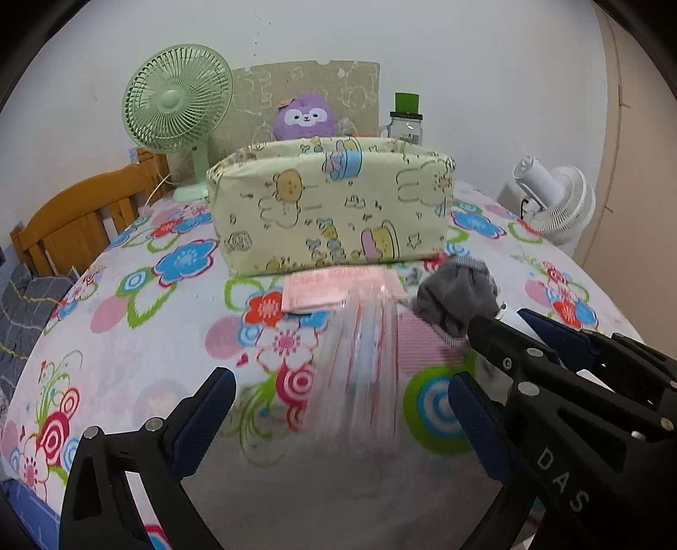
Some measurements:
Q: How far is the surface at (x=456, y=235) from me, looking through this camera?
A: 0.280 m.
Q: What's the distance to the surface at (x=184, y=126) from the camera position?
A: 0.315 m.
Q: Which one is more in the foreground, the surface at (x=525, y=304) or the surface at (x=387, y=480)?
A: The surface at (x=387, y=480).
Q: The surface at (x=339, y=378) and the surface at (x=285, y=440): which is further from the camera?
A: The surface at (x=339, y=378).
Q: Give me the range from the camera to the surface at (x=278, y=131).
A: 0.467 m.
